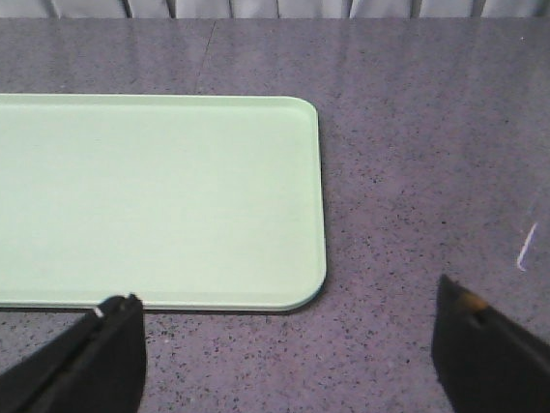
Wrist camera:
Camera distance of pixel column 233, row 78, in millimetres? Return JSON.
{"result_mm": 558}

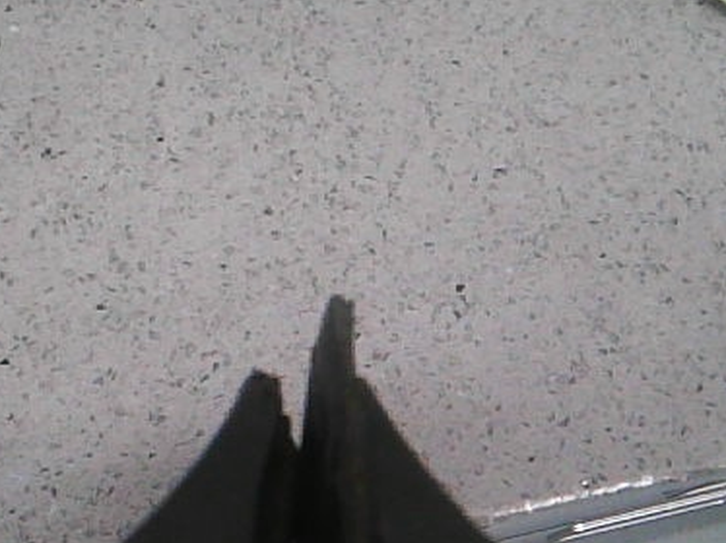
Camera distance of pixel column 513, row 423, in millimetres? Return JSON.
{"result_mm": 265}

